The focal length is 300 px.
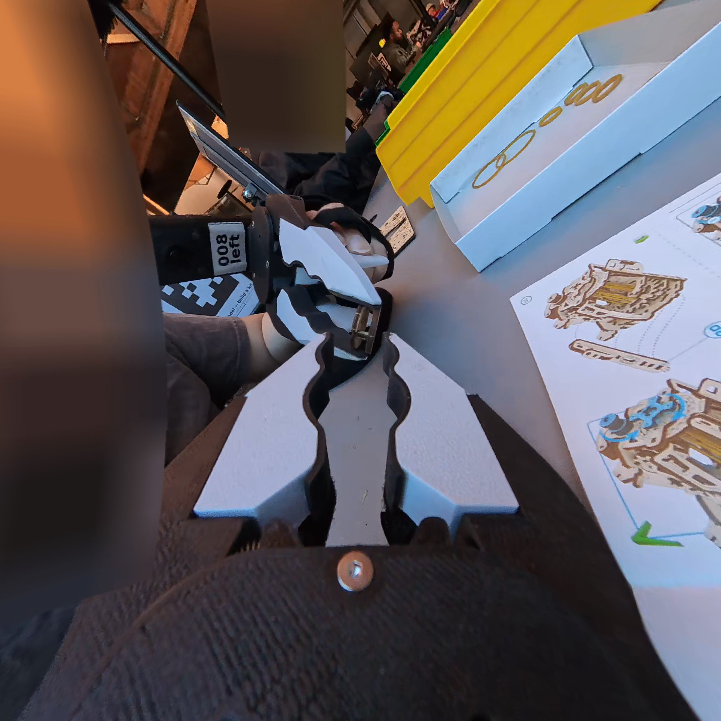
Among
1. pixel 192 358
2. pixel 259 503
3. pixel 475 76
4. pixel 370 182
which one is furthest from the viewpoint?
pixel 370 182

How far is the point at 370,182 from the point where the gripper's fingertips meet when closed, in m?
0.963

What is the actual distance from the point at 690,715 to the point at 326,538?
191mm

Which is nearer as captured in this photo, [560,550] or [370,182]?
[560,550]

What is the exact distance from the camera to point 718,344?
0.344 ft

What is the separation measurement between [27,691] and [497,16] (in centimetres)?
63.7

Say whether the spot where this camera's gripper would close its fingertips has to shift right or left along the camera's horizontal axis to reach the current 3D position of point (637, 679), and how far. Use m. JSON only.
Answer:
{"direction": "right", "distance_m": 0.040}

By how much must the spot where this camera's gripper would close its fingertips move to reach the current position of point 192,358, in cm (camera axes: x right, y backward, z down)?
(-22.2, -25.0, 1.1)

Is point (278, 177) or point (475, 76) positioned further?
point (278, 177)

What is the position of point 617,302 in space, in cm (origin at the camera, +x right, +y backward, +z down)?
(12.1, -14.3, -2.7)

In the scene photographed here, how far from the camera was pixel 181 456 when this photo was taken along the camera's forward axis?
0.246 feet

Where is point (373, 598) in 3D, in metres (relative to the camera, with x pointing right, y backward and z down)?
(0.002, -0.047, 0.037)

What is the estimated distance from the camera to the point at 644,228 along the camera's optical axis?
0.154 m

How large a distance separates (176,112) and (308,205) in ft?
17.926

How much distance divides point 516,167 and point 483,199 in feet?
0.126

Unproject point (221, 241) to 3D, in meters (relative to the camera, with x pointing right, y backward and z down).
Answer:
(-0.107, -0.232, -0.091)

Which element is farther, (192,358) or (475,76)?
(192,358)

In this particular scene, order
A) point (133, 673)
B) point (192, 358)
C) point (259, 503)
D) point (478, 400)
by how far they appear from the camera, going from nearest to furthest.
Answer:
1. point (133, 673)
2. point (259, 503)
3. point (478, 400)
4. point (192, 358)

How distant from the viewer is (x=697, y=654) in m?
0.075

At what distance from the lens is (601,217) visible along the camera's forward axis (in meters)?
0.179

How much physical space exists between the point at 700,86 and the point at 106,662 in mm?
310

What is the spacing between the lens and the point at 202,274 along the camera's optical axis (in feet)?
0.760

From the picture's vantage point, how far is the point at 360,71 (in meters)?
4.101

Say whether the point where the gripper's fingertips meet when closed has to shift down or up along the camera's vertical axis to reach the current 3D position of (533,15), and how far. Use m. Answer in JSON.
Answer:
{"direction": "up", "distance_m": 0.293}

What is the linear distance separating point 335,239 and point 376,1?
6.331 meters

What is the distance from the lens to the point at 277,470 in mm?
71

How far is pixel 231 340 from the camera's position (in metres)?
0.433
